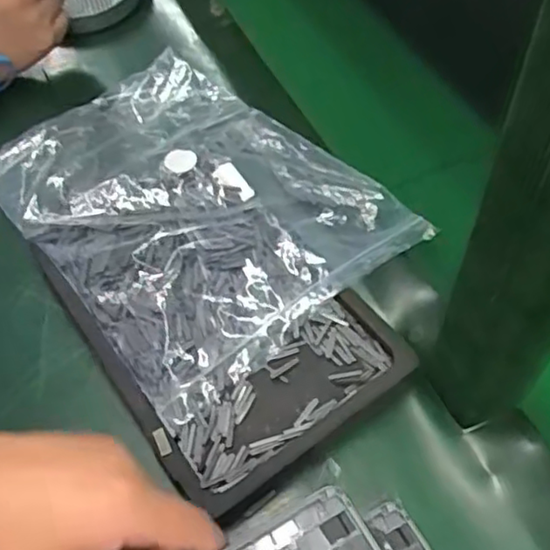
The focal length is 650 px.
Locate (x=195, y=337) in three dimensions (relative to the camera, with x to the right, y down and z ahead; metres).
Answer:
(-0.050, 0.039, 0.408)

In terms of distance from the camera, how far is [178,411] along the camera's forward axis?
384mm

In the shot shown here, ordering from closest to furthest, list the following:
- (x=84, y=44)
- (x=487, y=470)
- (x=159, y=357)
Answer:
(x=487, y=470) < (x=159, y=357) < (x=84, y=44)

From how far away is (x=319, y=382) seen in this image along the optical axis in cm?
39.2

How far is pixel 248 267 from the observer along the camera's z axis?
43.2 centimetres

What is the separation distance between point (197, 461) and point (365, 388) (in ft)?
0.348

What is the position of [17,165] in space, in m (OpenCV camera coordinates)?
(-0.197, -0.084, 0.495)

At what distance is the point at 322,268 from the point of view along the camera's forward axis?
0.429 m

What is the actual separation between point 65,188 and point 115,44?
0.234 m

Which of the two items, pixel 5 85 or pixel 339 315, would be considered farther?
pixel 5 85

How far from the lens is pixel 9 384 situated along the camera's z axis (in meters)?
0.433

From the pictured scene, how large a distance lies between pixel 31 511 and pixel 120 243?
21.9 centimetres

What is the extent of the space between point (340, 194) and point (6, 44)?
12.57 inches

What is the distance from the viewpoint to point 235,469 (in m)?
0.364

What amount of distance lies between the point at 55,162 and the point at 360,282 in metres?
0.246

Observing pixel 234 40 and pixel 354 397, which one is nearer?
pixel 354 397

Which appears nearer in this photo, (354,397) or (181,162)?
(354,397)

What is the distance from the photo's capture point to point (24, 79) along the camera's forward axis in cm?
58.5

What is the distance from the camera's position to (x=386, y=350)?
1.302ft

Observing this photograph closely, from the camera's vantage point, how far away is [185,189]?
47.1cm

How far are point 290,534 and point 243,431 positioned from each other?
0.297 feet

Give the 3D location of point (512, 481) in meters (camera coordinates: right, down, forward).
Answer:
(0.130, 0.113, 0.357)

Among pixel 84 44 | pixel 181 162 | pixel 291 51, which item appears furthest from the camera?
pixel 291 51
